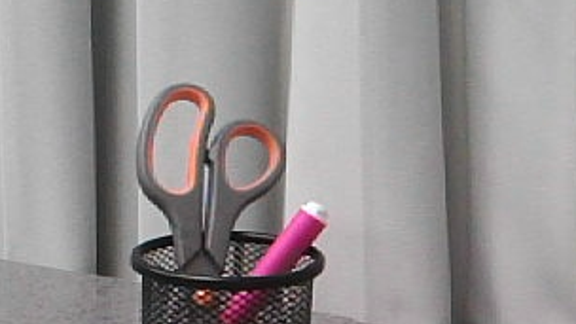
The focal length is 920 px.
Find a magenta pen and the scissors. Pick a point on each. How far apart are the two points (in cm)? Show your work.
Magenta pen: pixel (309, 222), depth ≈ 46.4 cm
Scissors: pixel (203, 207), depth ≈ 49.1 cm
Difference in the image plane ≈ 6.0 cm
Depth difference = 49.1 − 46.4 = 2.7 cm
Distance = √(difference in the image plane² + depth difference²) = √(6.0² + 2.7²) = 6.6 cm
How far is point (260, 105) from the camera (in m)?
0.700
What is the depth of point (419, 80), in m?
0.640
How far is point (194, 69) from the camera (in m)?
0.679
